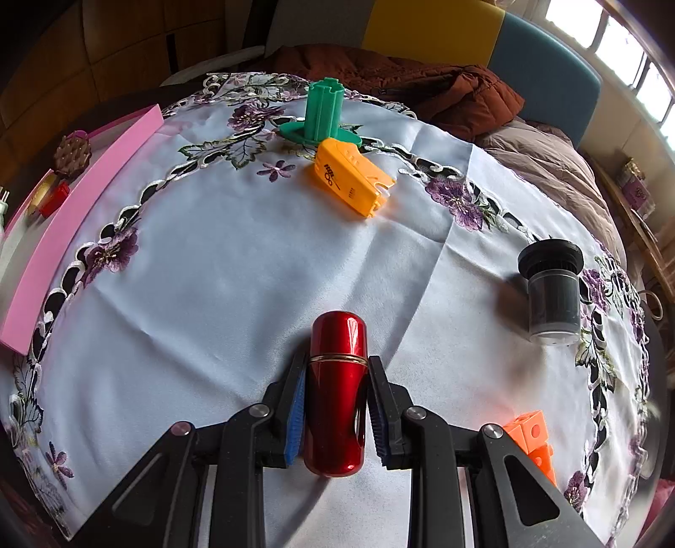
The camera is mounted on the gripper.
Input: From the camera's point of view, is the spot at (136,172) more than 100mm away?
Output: Yes.
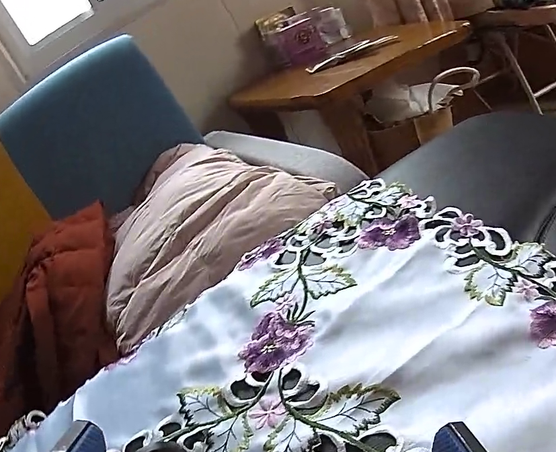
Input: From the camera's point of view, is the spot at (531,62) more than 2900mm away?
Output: No.
